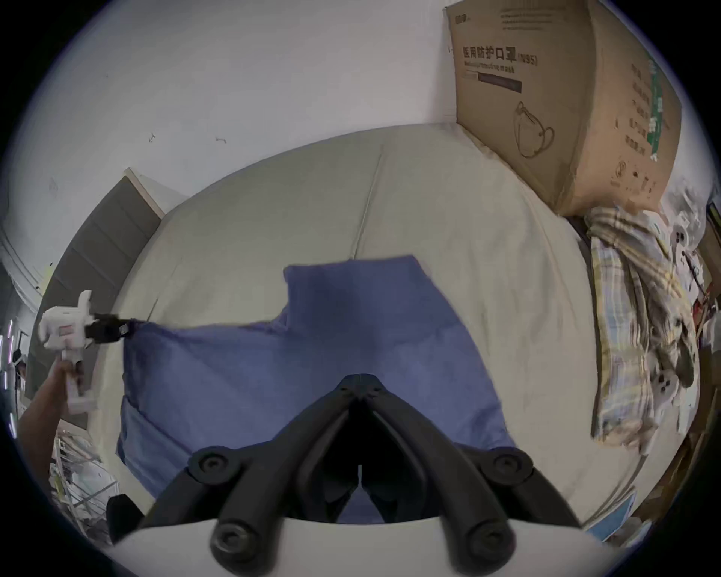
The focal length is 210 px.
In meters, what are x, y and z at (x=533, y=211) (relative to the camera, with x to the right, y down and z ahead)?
(0.315, -0.141, 0.287)

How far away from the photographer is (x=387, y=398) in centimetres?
8.2

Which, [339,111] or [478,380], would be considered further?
[339,111]

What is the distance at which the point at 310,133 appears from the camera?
2.145ft

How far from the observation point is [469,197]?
0.331m

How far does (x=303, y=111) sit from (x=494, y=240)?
76.3 centimetres

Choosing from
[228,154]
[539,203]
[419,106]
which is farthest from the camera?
[228,154]

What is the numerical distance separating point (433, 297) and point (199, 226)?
0.671m

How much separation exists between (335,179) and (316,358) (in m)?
0.394

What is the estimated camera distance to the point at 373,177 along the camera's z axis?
419mm

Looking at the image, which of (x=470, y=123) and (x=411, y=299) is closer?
(x=411, y=299)

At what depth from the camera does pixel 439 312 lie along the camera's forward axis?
9.03 inches

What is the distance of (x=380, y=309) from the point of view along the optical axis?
244 millimetres

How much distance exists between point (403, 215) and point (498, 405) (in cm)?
29.9

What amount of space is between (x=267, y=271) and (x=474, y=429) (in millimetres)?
352

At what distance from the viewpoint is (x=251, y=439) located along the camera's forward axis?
0.188 meters

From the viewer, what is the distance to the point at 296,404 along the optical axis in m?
0.204

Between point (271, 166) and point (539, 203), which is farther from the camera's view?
point (271, 166)

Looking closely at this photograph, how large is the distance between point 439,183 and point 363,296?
0.944ft

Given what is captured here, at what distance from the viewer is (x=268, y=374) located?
226 mm

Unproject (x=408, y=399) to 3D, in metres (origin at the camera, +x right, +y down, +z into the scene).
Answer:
(0.047, 0.108, 0.189)

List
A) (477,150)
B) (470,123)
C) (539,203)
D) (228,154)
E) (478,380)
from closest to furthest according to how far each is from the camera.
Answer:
(478,380) < (539,203) < (477,150) < (470,123) < (228,154)

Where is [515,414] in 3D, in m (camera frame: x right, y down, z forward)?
(0.159, 0.128, 0.154)
